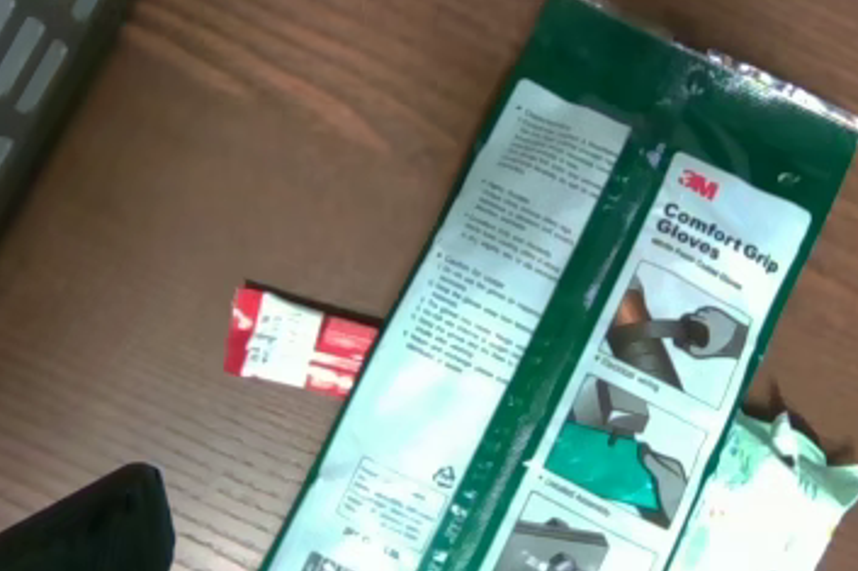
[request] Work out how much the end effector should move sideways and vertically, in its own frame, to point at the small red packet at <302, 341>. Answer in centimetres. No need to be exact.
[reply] left: 8 and down: 10
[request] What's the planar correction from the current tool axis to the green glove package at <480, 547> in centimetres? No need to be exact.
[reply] left: 1 and down: 15
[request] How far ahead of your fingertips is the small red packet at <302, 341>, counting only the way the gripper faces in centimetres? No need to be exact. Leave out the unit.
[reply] 18
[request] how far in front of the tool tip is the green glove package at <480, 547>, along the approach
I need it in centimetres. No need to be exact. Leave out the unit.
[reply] 13
